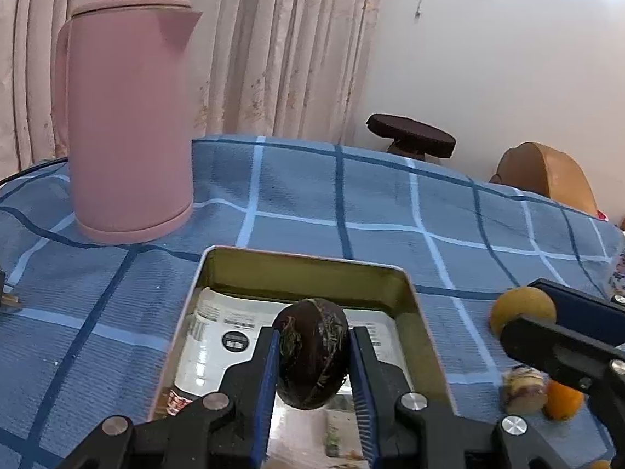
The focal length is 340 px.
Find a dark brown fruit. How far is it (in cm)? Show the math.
Pixel: (314, 329)
Endpoints: (309, 298), (316, 408)
Size in pixels = sqrt((316 - 309)^2 + (408 - 298)^2) = 110 px
Real size: about 4.0 cm
Distance from the camera = focal length * real size / size in pixels = 340 * 4.0 / 110 = 12.4 cm
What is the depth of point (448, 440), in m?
0.062
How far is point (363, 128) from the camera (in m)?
2.597
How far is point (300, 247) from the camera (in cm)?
33.8
